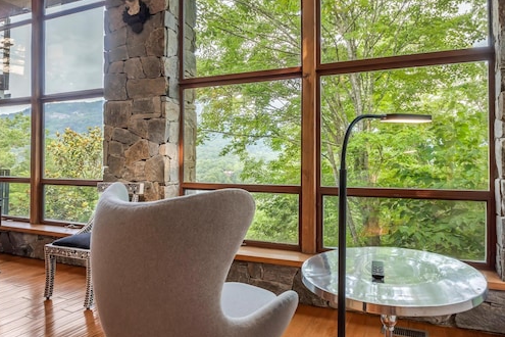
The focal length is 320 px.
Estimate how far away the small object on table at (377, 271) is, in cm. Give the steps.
Edges: (377, 260), (378, 281)
Real size ≈ 9.5 cm
Size in the image = √((378 - 377)² + (281 - 260)²) = 21 px
Depth = focal length × real size / size in the image = 320 × 9.5 / 21 = 144.8 cm
